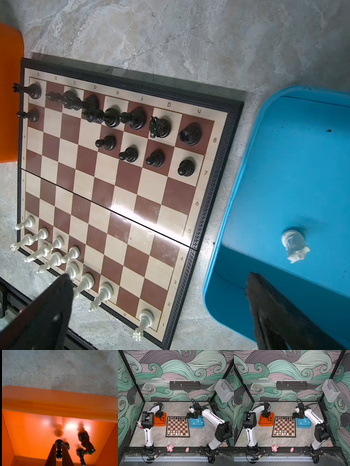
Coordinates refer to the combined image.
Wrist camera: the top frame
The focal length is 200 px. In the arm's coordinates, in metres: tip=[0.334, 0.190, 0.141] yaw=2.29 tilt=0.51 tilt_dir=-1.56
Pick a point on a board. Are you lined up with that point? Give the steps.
Board: pixel (122, 188)
Where the gripper would land: (200, 209)
Error right in the image ≈ -0.092 m
Error up in the image ≈ 0.012 m
Image right, in the arm's axes = (cos(yaw), sin(yaw)) = (cos(2.29), sin(2.29)) = (-0.659, 0.752)
Image up, in the arm's axes = (-sin(yaw), cos(yaw)) = (-0.752, -0.659)
Move = error right · image right + error up · image up = -0.092 · (-0.659, 0.752) + 0.012 · (-0.752, -0.659) = (0.052, -0.077) m
Goal = tip + move = (0.334, 0.190) + (0.052, -0.077) = (0.386, 0.113) m
Distance to move = √(0.052² + (-0.077)²) = 0.093 m
Lined up (within 0.02 m)? 0.093 ≥ 0.02, so no
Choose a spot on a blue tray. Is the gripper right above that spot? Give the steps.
Blue tray: pixel (325, 151)
Where the gripper would land: (200, 209)
Error right in the image ≈ 0.100 m
Error up in the image ≈ 0.055 m
Image right, in the arm's axes = (cos(yaw), sin(yaw)) = (cos(2.29), sin(2.29)) = (-0.659, 0.752)
Image up, in the arm's axes = (-sin(yaw), cos(yaw)) = (-0.752, -0.659)
Move = error right · image right + error up · image up = 0.100 · (-0.659, 0.752) + 0.055 · (-0.752, -0.659) = (-0.107, 0.039) m
Goal = tip + move = (0.334, 0.190) + (-0.107, 0.039) = (0.227, 0.229) m
Distance to move = √((-0.107)² + 0.039²) = 0.114 m
Lined up (within 0.02 m)? 0.114 ≥ 0.02, so no
